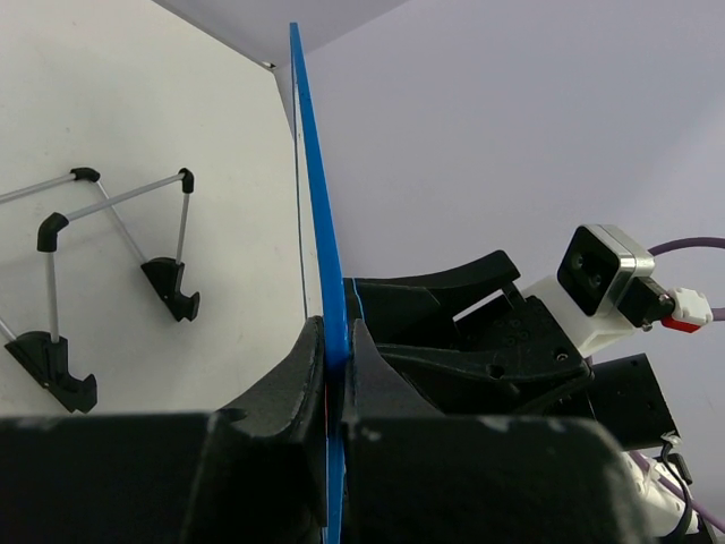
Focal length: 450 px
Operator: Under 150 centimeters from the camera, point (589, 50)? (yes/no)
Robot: Yes
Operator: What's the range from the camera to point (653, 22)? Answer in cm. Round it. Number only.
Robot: 69
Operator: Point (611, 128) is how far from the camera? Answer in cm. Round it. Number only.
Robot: 72
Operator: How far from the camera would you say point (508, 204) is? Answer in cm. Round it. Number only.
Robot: 79
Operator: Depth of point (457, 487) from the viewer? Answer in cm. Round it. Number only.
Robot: 3
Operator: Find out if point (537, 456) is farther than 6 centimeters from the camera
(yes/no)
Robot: No
